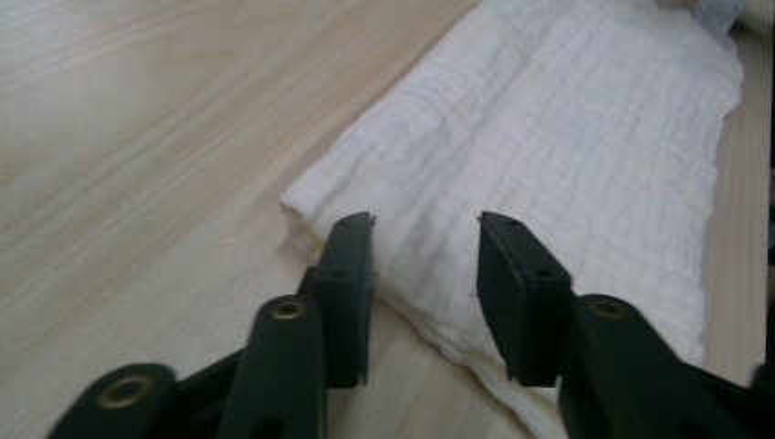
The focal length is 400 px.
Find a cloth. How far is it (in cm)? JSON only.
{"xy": [569, 138], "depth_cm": 17.5}
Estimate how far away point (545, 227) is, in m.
0.14
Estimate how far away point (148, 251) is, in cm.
11.5
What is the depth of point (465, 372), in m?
0.12
